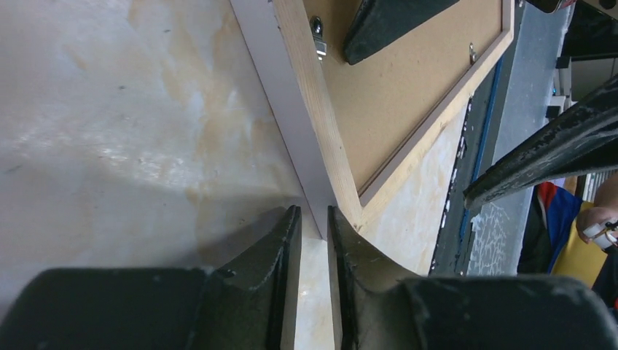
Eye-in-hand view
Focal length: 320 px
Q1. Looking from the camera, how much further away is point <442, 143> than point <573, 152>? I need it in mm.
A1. 195 millimetres.

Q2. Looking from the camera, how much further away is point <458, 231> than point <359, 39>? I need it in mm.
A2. 213 millimetres.

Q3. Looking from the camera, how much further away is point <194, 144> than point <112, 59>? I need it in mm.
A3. 22 millimetres.

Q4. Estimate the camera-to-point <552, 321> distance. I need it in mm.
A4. 30 millimetres.

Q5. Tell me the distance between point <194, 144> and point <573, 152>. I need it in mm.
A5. 122 millimetres.

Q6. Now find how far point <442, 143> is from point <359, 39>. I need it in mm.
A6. 180 millimetres.

